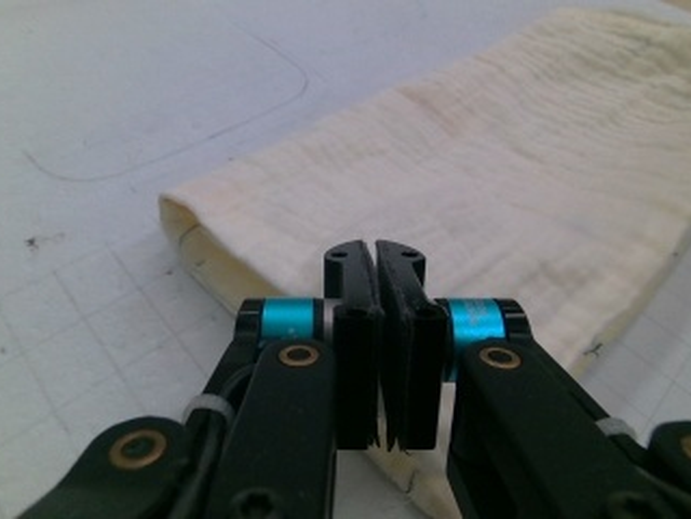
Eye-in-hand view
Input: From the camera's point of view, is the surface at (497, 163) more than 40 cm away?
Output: Nope
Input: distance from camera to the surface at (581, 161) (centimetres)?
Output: ~22.3 cm
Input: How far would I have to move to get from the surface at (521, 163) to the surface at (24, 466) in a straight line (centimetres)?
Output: ~21.7 cm
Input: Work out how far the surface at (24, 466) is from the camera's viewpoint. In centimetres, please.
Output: ~12.2 cm
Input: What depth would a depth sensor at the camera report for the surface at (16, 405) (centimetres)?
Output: ~13.1 cm
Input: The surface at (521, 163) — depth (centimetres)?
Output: ~21.8 cm
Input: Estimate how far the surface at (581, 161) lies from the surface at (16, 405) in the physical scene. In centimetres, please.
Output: ~24.2 cm
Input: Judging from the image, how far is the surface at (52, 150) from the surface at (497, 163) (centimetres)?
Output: ~19.8 cm
